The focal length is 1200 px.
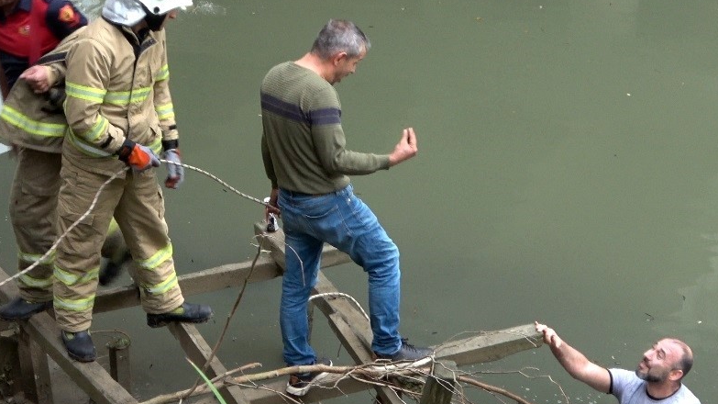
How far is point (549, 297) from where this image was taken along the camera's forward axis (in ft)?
23.3

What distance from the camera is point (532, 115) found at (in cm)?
939

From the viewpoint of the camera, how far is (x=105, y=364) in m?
6.66

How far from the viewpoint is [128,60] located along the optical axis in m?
5.12

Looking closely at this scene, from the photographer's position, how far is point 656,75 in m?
10.1

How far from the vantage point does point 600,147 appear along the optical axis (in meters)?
8.88

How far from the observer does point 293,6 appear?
11838 mm

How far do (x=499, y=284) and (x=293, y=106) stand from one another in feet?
8.55

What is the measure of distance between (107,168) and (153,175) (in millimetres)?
264

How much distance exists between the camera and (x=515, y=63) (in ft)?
34.0

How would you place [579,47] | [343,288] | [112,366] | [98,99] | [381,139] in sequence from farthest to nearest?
[579,47]
[381,139]
[343,288]
[112,366]
[98,99]

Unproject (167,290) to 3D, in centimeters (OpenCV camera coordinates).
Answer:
(-91, 42, 569)

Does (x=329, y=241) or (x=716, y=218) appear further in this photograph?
(x=716, y=218)

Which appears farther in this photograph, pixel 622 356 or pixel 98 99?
pixel 622 356

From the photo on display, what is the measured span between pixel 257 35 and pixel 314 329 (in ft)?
15.2

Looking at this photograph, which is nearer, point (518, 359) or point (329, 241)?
point (329, 241)

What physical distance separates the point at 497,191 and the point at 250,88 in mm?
2491

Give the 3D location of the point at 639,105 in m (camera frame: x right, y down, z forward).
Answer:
(2.23, -0.77, 9.51)

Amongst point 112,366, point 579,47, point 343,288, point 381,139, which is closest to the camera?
point 112,366

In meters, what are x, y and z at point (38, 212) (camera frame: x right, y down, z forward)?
(-1.53, 0.05, 5.75)

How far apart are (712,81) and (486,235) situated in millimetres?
3296

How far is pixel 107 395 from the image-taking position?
17.1 ft

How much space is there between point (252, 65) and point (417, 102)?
1.58 m
